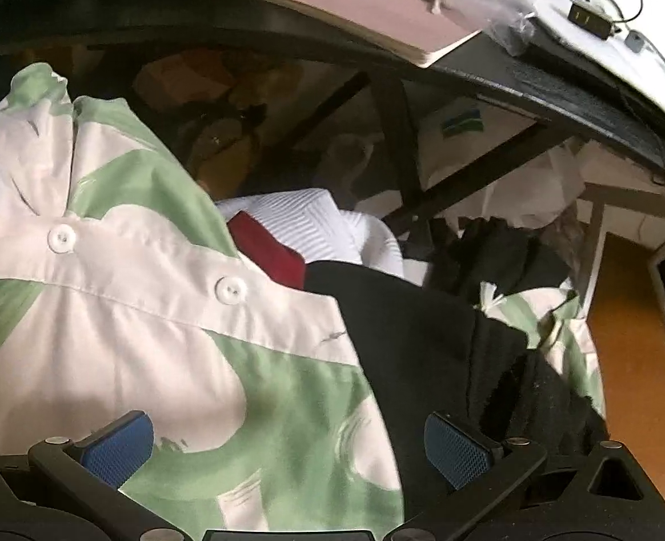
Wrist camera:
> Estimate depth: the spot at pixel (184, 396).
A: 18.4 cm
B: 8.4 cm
A
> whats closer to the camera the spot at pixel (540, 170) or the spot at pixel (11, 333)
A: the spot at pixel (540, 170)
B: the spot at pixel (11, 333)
B
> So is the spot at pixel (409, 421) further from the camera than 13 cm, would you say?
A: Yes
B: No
A
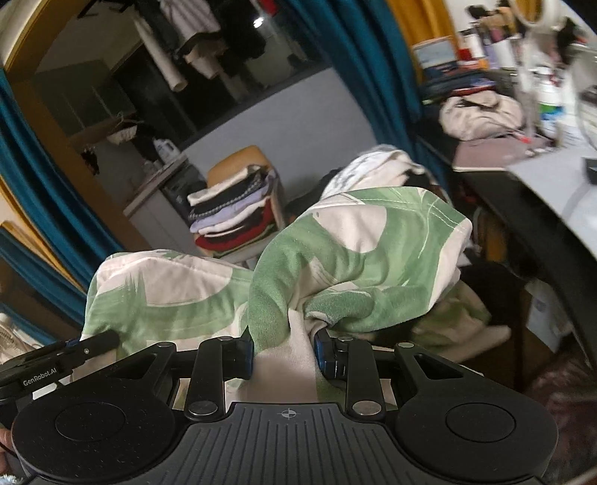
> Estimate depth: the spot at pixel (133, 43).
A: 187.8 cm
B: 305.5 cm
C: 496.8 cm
A
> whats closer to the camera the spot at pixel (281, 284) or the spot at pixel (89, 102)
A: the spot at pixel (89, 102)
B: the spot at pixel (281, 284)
B
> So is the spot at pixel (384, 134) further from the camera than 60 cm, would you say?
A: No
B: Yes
B
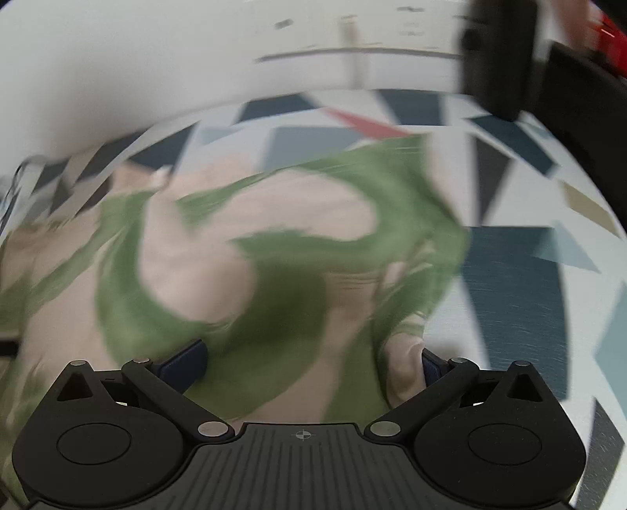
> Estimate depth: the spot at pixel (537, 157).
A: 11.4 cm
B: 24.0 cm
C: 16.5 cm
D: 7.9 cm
B
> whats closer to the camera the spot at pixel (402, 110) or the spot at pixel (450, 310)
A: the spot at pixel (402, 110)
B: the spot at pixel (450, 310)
B
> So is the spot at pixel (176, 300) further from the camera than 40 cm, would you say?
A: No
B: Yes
A
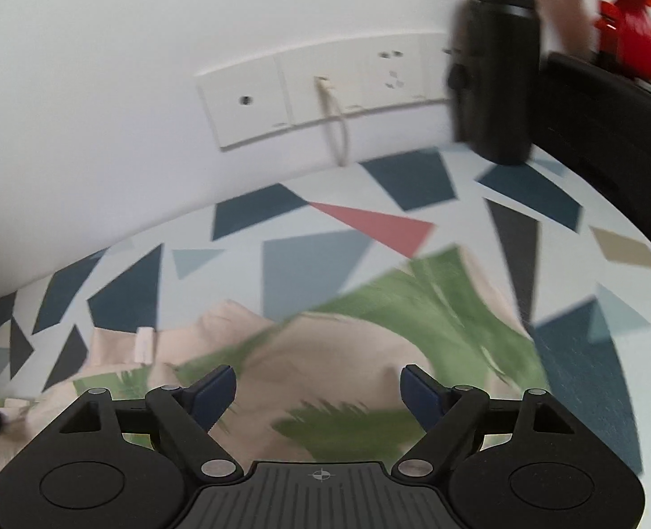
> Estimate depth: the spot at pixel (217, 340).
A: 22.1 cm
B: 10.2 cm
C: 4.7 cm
A
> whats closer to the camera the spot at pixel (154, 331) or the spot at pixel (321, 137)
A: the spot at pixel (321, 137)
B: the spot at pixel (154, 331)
B
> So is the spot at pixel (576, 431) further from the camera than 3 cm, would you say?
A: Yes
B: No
A
